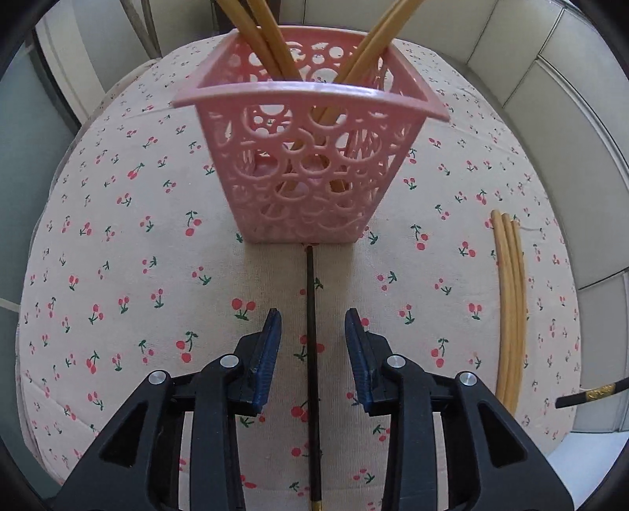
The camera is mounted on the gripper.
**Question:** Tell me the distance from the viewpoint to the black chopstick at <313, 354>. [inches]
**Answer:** ~4.9 in.

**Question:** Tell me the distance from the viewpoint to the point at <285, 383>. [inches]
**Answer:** ~4.6 in.

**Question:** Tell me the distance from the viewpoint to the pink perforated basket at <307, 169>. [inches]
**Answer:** ~3.3 in.

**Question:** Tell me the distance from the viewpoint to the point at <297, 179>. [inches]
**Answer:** ~3.5 in.

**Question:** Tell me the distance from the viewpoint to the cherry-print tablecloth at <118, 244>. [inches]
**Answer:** ~5.2 in.

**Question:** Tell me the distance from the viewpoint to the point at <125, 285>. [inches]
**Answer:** ~4.9 in.

